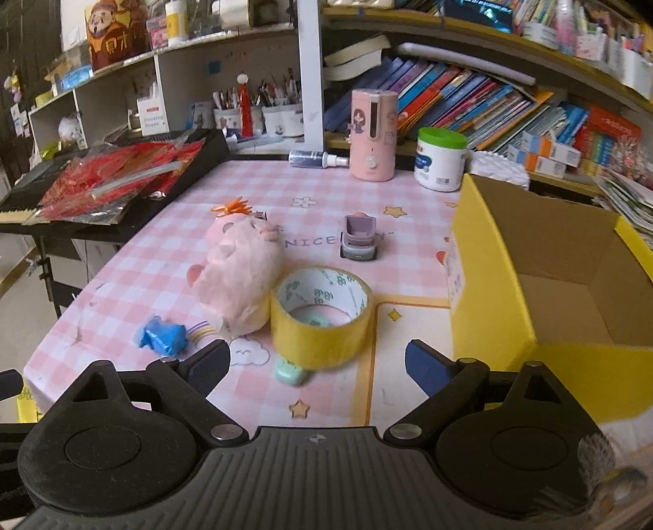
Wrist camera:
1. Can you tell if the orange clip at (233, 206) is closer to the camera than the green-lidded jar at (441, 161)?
Yes.
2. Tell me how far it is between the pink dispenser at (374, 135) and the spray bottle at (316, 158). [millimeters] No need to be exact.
The 3D distance between the pink dispenser at (374, 135) and the spray bottle at (316, 158) comes to 137 millimetres.
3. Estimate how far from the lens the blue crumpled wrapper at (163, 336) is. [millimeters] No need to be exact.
The range from the camera to the blue crumpled wrapper at (163, 336) is 248 millimetres.
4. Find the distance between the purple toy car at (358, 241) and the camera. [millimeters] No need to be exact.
The camera sees the purple toy car at (358, 241) at a depth of 338 millimetres.
